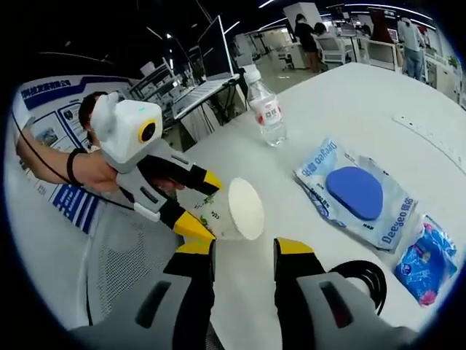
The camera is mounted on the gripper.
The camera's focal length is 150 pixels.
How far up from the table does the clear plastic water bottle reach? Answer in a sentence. Its top is 168 mm up.
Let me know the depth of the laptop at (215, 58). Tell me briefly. Depth: 489 mm.
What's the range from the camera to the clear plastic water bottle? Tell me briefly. Estimated at 273 mm.
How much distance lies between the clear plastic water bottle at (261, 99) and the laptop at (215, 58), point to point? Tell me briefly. Best guess: 400 mm.
